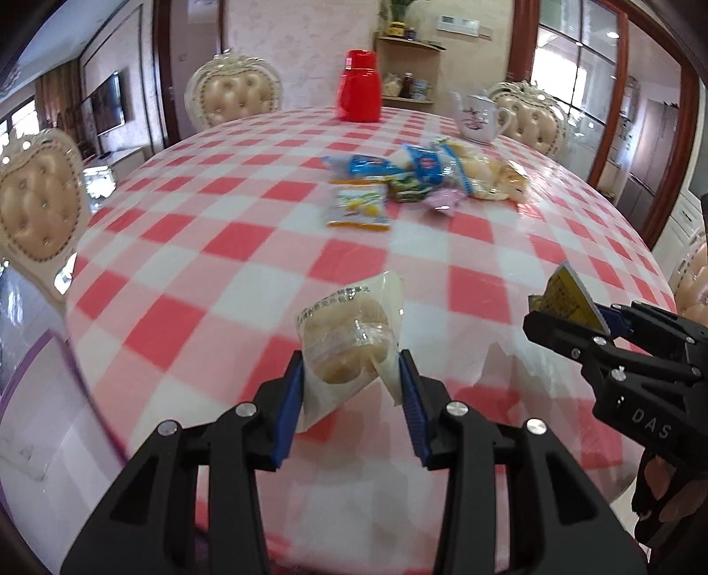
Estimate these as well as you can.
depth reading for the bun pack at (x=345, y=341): 0.101 metres
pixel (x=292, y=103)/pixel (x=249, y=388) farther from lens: Pixel (x=292, y=103)
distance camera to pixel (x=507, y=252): 0.256 metres
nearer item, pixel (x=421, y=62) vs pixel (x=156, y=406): Pixel (x=156, y=406)
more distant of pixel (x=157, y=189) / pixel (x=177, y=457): Pixel (x=157, y=189)
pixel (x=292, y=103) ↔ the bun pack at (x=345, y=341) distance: 1.692 metres
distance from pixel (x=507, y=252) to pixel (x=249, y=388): 0.270 metres
